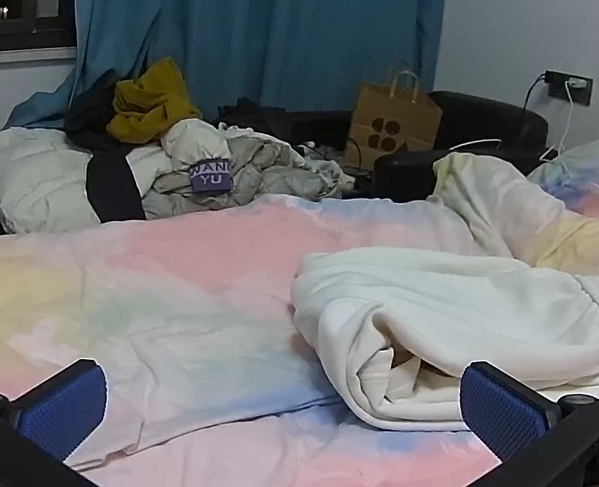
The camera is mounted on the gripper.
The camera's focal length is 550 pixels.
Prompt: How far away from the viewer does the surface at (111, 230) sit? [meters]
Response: The range from the camera to the surface at (111, 230) is 0.72 m.

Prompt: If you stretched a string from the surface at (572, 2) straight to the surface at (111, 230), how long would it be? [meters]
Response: The surface at (572, 2) and the surface at (111, 230) are 1.62 m apart.

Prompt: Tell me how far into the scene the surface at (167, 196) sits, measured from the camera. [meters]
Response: The distance from the camera to the surface at (167, 196) comes out to 1.28 m.

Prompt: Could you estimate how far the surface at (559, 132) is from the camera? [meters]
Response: From the lens, the surface at (559, 132) is about 1.66 m away.

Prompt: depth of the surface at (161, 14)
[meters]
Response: Measured from the camera, the surface at (161, 14) is 1.62 m away.

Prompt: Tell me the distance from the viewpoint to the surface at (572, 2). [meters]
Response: From where the picture was taken, the surface at (572, 2) is about 1.54 m away.

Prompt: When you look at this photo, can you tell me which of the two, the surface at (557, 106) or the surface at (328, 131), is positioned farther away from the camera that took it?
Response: When the surface at (557, 106) and the surface at (328, 131) are compared by camera distance, the farther is the surface at (328, 131).

